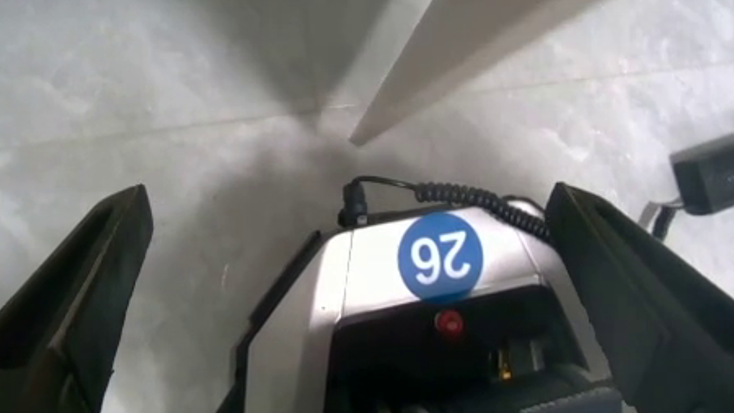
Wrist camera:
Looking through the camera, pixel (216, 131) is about 0.771 metres away.
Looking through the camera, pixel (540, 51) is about 0.940 metres away.
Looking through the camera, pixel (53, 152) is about 0.702 metres away.
